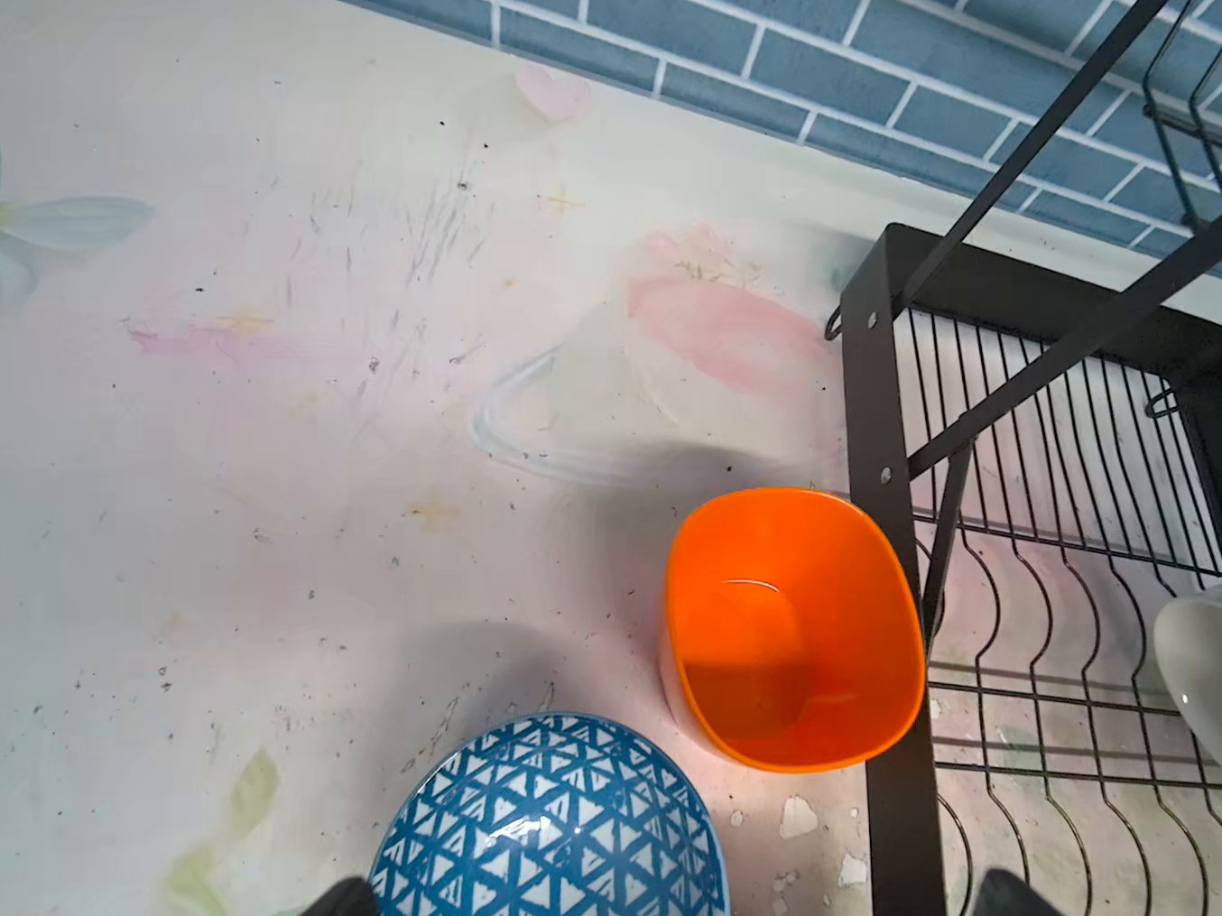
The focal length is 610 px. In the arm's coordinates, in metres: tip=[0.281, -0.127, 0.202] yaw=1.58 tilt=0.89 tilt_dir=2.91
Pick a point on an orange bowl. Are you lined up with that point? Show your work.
Orange bowl: at (793, 633)
Spot straight below the gripper: (555, 835)
Error right in the picture: about 0.125 m
Error up in the picture: about 0.090 m
Picture right, in the arm's axes = (cos(yaw), sin(yaw)) = (cos(1.58), sin(1.58)) = (-0.009, 1.000)
Picture up, in the arm's axes = (-sin(yaw), cos(yaw)) = (-1.000, -0.009)
Move = error right * picture right + error up * picture up = 0.125 * (-0.009, 1.000) + 0.090 * (-1.000, -0.009) = (-0.091, 0.124) m
Goal = tip + move = (0.281, -0.127) + (-0.091, 0.124) = (0.190, -0.003) m
Distance to move = sqrt((-0.091)^2 + 0.124^2) = 0.154 m
Lined up (within 0.02 m)? 0.154 >= 0.02, so no
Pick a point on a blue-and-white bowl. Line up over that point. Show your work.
Blue-and-white bowl: at (550, 876)
Spot straight below the gripper: (555, 835)
Error right in the picture: about -0.001 m
Error up in the picture: about -0.014 m
Picture right, in the arm's axes = (cos(yaw), sin(yaw)) = (cos(1.58), sin(1.58)) = (-0.009, 1.000)
Picture up, in the arm's axes = (-sin(yaw), cos(yaw)) = (-1.000, -0.009)
Move = error right * picture right + error up * picture up = -0.001 * (-0.009, 1.000) + (-0.014) * (-1.000, -0.009) = (0.014, -0.001) m
Goal = tip + move = (0.281, -0.127) + (0.014, -0.001) = (0.295, -0.128) m
Distance to move = sqrt(0.014^2 + (-0.001)^2) = 0.014 m
Lined up to begin with (within 0.02 m)? 0.014 < 0.02, so yes
